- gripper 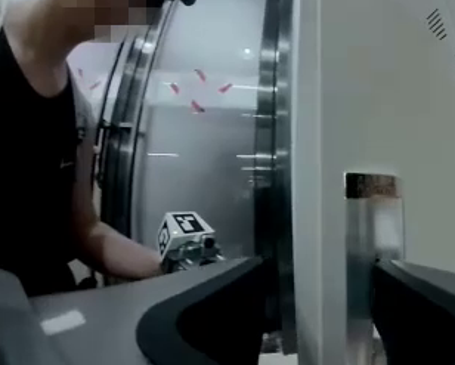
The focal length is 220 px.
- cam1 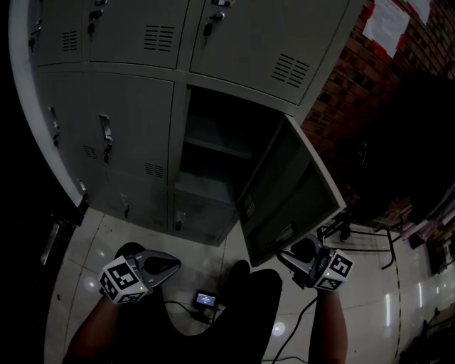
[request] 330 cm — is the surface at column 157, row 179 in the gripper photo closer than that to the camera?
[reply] yes
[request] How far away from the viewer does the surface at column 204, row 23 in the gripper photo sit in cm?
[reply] 144
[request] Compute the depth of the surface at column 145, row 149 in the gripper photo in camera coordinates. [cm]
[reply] 139
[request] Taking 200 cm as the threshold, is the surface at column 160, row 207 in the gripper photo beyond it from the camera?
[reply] no
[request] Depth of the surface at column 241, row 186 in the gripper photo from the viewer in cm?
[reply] 127
